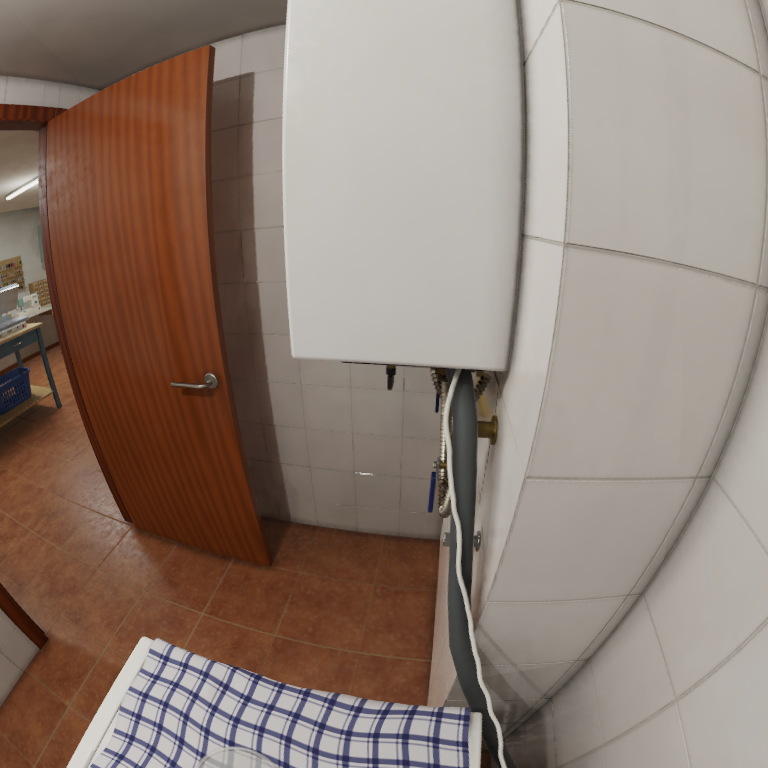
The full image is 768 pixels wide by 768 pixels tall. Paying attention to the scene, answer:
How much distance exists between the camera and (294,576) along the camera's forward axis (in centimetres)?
152.3

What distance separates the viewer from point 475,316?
0.41 meters

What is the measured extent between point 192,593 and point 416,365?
1.59 m

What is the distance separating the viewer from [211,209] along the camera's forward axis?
961mm

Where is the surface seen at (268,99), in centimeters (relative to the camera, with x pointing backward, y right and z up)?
(-104.5, -41.1, 101.2)

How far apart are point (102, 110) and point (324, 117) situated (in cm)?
121.4

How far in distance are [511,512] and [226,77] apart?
160.7cm

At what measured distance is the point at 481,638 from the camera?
45.3cm

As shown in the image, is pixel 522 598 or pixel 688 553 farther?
pixel 522 598

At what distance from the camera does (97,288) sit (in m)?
1.10

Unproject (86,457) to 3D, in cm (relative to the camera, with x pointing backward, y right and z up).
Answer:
(-219.3, -221.8, -54.8)

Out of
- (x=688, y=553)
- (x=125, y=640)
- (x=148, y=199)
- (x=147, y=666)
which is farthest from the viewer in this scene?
(x=125, y=640)

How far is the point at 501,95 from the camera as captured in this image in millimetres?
306

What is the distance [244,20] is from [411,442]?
176.7 cm

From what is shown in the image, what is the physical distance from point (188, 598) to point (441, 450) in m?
1.46

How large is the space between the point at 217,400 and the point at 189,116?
924 millimetres

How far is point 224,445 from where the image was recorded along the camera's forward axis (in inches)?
50.39

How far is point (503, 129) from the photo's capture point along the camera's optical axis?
0.32 metres

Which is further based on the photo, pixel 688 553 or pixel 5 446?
pixel 5 446

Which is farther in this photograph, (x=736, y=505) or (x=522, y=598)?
(x=522, y=598)

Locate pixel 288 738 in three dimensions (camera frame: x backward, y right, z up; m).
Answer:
(-0.337, -0.127, -0.470)

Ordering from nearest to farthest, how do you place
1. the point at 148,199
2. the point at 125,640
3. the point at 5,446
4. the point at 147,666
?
the point at 147,666 < the point at 148,199 < the point at 125,640 < the point at 5,446

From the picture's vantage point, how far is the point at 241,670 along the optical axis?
1.403 ft
